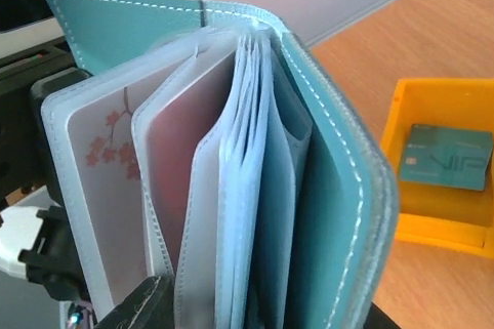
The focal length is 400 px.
1. Suppose the image were accidentally flipped top-to-bottom. On which side of centre would the teal card at 450,157 then be, left or right?
right
2. If this photo were rotated 90 degrees clockwise, would the yellow bin at 442,100 end up nearer the bottom or top?
bottom
